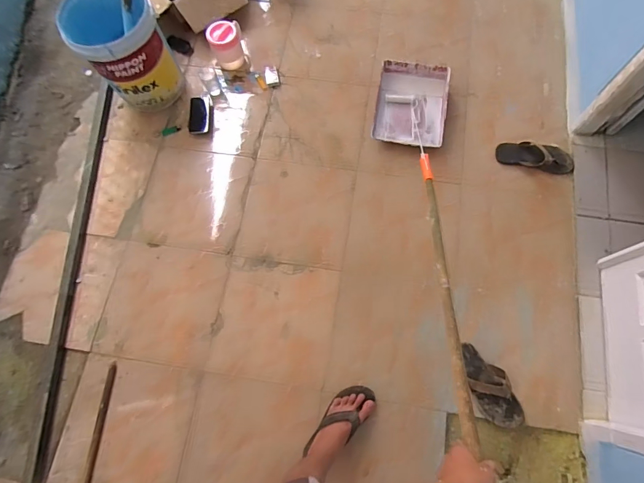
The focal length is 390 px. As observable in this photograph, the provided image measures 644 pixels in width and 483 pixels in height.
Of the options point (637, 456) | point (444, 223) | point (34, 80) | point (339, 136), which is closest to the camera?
point (637, 456)

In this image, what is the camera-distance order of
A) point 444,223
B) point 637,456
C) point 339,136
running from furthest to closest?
point 339,136
point 444,223
point 637,456

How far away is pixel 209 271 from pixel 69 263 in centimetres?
51.5

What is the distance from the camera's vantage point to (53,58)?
180.3cm

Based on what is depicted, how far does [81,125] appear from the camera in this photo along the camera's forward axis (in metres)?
1.707

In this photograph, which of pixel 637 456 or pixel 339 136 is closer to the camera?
pixel 637 456

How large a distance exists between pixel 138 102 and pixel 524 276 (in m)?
1.619

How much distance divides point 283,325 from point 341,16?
1.397 m

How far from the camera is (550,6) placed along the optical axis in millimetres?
1681

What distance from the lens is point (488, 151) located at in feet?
4.930

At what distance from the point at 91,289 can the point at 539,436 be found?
162.0 cm

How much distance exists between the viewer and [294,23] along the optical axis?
1.793 m

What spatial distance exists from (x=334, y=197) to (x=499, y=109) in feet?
2.605

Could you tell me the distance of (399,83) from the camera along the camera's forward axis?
5.190ft

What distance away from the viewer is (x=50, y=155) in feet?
5.442

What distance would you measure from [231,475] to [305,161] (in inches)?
43.63

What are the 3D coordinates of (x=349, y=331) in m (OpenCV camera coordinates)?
(0.096, 0.311, 1.353)

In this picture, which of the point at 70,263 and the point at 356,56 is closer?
the point at 70,263

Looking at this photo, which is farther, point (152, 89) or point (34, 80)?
point (34, 80)

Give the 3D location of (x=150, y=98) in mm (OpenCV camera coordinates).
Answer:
(-695, -585, 1605)

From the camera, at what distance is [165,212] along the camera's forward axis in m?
1.549

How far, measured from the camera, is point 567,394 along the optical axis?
123.8 centimetres

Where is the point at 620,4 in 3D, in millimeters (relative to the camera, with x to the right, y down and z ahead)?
(1060, -841, 1319)
